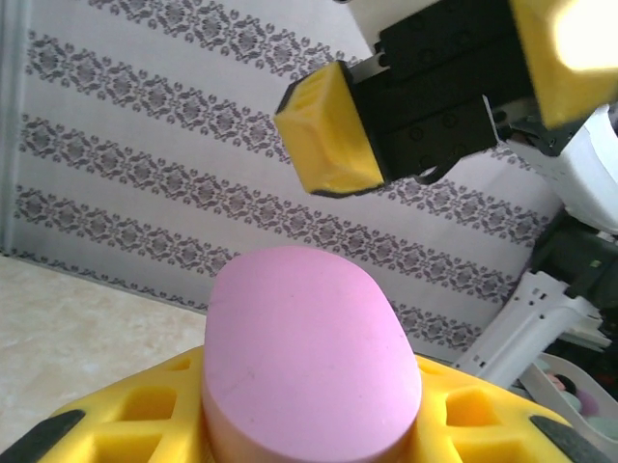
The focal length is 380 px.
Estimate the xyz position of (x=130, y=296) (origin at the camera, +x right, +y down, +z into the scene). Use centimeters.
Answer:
(-30.9, 11.1, 68.0)

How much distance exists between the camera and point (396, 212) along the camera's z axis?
2.348ft

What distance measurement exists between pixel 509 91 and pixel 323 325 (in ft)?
0.509

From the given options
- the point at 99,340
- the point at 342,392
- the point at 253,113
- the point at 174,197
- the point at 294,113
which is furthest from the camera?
the point at 174,197

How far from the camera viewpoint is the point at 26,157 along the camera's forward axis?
672 millimetres

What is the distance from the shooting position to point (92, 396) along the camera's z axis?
0.067m

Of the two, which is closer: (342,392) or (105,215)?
(342,392)

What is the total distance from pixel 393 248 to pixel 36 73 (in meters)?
0.695

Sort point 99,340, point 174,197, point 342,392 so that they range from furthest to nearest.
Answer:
point 174,197, point 99,340, point 342,392

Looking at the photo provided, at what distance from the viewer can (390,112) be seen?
186 mm

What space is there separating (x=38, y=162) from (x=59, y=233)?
138mm

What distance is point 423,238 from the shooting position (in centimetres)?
73.6

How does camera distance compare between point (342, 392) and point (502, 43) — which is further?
point (502, 43)

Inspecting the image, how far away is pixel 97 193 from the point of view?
0.698 meters

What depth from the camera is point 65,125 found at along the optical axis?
2.144 ft

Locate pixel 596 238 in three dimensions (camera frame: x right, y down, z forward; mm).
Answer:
(320, 4, 409)

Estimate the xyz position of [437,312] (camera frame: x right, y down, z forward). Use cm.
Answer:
(28.4, 16.3, 79.6)

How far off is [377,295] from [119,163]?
27.73 inches

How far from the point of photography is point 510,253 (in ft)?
2.468

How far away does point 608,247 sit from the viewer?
0.396 m

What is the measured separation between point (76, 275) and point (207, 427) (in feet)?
2.661

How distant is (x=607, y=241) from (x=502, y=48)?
0.356 metres

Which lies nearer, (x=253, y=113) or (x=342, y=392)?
(x=342, y=392)
